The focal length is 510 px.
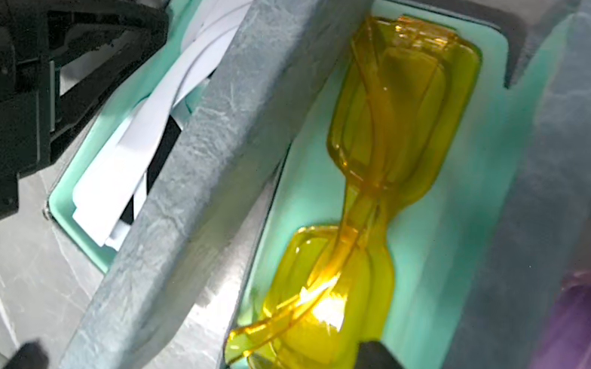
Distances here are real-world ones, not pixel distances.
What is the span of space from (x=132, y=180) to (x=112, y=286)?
0.065 meters

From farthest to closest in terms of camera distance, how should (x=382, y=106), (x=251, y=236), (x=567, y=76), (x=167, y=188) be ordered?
1. (x=251, y=236)
2. (x=382, y=106)
3. (x=167, y=188)
4. (x=567, y=76)

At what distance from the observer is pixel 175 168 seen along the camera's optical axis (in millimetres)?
153

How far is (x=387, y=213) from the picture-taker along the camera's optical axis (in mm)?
211

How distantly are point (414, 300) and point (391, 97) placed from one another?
71 millimetres

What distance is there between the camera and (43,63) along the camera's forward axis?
153 mm

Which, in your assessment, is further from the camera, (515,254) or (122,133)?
(122,133)

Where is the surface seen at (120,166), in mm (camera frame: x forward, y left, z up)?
(214, 76, 7)

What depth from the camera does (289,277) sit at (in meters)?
0.219

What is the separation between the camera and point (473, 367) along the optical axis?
140mm

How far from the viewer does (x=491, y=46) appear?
0.211 meters

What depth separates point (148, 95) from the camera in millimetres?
213

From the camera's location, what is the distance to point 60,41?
6.48 inches

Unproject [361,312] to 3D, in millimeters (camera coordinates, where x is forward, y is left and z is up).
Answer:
(213, -22, -43)

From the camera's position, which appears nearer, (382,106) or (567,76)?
(567,76)

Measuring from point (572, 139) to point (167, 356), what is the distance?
0.596 ft

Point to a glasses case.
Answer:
(75, 208)

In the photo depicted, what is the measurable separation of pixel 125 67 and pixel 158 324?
0.321 feet
